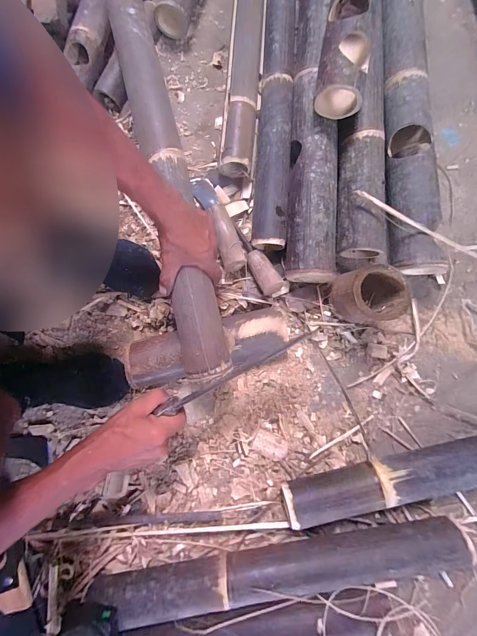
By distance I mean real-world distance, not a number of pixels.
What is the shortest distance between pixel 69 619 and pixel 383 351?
620 millimetres

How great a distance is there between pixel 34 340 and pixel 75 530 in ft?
1.056

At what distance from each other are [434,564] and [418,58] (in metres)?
0.827

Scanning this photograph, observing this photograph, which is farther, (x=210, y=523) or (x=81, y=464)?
(x=210, y=523)

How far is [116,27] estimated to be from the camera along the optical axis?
0.465 metres

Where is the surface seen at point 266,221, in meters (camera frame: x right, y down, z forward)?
(0.047, -0.179, 0.520)

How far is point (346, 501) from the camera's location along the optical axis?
0.508m

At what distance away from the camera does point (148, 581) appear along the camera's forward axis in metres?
0.504

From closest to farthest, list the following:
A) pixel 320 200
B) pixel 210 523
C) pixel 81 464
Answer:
pixel 81 464, pixel 320 200, pixel 210 523

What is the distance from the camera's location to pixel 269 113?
0.515 metres

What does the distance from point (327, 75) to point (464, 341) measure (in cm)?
52.0

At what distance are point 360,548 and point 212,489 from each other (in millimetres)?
234

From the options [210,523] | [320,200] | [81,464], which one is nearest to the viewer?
[81,464]

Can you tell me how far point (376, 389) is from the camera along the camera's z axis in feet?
1.892

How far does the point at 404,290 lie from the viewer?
0.472m

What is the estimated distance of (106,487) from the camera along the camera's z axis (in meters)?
0.546

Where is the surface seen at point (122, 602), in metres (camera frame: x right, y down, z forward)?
(-0.175, 0.405, 0.495)

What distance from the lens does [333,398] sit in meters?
0.575

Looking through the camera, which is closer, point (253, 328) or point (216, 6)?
point (253, 328)

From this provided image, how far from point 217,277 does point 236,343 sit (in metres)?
0.115

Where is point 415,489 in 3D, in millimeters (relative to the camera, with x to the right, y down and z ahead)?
(259, 246, 515)

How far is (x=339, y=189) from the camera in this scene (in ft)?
1.757

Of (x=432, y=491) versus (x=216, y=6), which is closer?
(x=432, y=491)
